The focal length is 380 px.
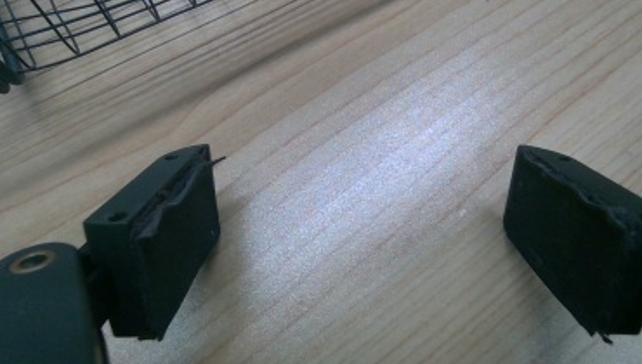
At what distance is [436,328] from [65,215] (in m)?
0.103

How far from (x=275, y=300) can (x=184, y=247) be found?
0.031 metres

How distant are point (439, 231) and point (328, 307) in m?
0.036

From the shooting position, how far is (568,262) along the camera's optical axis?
0.066 m

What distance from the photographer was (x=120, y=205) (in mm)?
64

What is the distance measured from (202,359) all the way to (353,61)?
97 mm

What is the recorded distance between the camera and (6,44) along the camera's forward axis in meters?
0.126

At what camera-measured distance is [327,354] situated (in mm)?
90

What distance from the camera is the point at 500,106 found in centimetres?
11.6

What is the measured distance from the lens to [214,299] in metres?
0.096

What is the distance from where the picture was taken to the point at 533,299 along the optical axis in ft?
0.303

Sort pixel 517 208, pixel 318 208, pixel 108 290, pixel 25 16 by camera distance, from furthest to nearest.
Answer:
pixel 25 16, pixel 318 208, pixel 517 208, pixel 108 290

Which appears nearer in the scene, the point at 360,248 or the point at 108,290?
the point at 108,290

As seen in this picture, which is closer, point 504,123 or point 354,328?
point 354,328

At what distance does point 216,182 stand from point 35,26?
0.314 ft

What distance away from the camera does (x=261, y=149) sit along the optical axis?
11.3cm

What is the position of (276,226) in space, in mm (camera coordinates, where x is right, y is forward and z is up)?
(-12, 103, -12)

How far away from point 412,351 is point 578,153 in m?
0.076

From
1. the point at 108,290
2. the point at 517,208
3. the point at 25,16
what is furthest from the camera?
the point at 25,16

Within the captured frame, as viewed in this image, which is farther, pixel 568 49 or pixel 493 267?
pixel 568 49

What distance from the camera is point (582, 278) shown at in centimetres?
6.3

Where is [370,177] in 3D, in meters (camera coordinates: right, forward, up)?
(0.014, 0.108, 0.001)

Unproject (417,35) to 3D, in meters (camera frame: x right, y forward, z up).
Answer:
(0.034, 0.129, 0.051)
